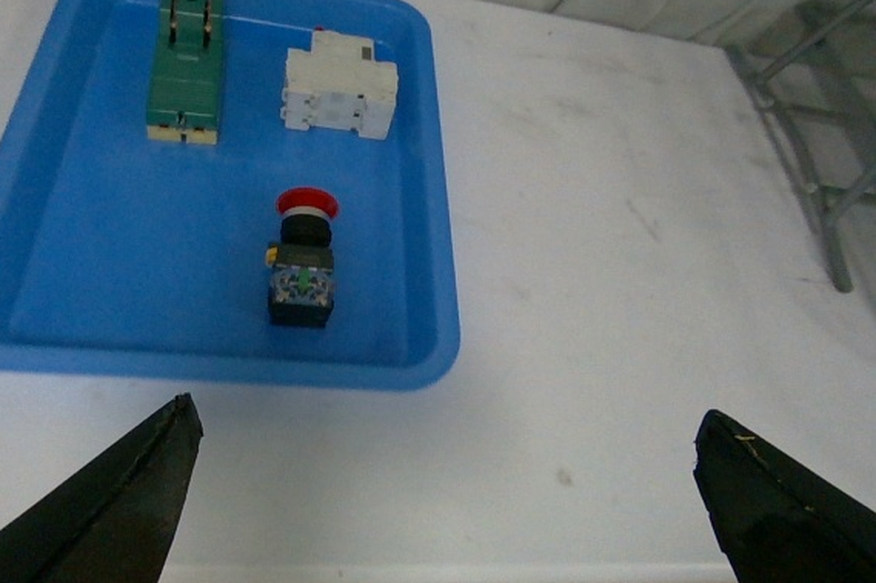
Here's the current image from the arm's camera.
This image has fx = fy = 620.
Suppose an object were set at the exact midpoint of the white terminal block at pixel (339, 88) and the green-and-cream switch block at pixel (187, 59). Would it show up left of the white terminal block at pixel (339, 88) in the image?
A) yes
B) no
A)
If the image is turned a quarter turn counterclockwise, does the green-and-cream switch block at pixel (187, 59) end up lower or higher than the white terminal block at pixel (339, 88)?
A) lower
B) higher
A)
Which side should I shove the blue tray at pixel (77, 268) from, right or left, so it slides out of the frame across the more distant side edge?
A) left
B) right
A)
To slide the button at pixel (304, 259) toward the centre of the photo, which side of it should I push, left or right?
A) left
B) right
A)
